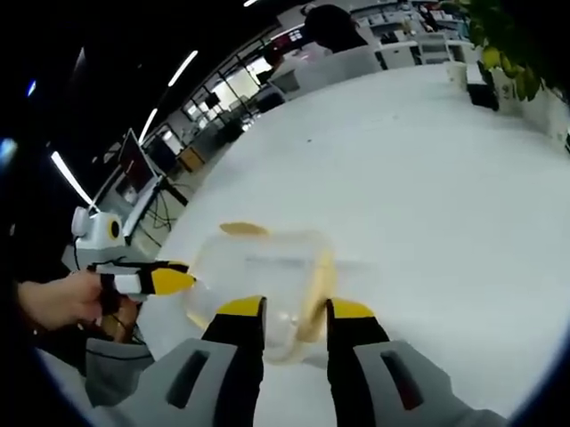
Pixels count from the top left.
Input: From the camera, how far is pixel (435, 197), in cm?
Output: 17.3
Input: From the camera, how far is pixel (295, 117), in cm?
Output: 61.6
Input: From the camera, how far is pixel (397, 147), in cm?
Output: 25.8
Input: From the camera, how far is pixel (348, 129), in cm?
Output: 36.6
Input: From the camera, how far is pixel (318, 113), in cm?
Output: 53.0
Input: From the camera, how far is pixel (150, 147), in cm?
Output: 424.5
